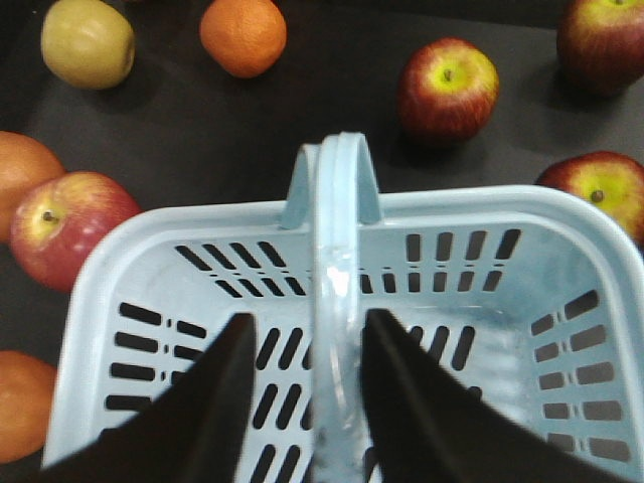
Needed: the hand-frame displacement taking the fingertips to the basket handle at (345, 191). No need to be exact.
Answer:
right by 1 centimetre, up by 3 centimetres, forward by 3 centimetres
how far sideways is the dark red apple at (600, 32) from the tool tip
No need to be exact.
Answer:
right by 20 centimetres
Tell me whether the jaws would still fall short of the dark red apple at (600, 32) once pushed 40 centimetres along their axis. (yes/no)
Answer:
no
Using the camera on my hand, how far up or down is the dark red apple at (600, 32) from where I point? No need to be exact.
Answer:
up by 7 centimetres
